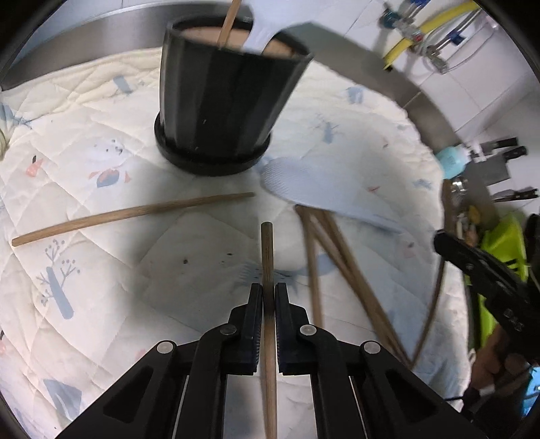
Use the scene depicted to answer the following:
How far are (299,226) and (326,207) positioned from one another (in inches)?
1.54

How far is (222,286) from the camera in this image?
13.9 centimetres

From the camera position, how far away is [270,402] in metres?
0.117

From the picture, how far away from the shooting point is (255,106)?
0.111 m

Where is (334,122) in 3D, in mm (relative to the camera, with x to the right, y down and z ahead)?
(91, -161, 257)

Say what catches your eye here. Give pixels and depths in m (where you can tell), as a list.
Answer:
- black utensil pot [229,101]: 0.101 m
- wooden chopstick [267,256]
- white rice paddle [313,188]: 0.199 m

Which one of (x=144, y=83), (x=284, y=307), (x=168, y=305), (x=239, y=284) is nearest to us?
(x=284, y=307)

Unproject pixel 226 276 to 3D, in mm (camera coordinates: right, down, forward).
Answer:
(-31, 29, 143)

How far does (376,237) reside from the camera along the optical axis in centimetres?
21.1

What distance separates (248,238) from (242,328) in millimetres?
83

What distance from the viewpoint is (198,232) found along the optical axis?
0.479 ft

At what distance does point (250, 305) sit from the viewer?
3.89 inches

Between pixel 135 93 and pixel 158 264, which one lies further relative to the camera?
pixel 135 93

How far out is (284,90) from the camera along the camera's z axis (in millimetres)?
108

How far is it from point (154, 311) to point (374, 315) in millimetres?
187

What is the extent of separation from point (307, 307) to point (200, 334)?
8.3cm

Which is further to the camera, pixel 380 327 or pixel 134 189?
pixel 380 327

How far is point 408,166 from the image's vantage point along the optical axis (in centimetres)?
30.8
